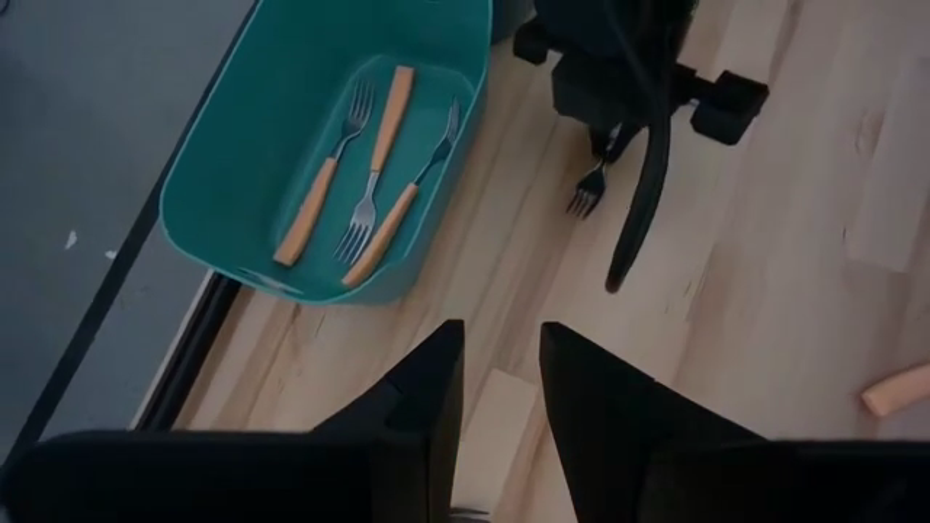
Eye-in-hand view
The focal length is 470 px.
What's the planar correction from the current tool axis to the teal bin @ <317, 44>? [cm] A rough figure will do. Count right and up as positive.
-15, 10
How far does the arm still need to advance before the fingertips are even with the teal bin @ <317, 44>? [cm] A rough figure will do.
37
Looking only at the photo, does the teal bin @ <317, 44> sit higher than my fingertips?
yes
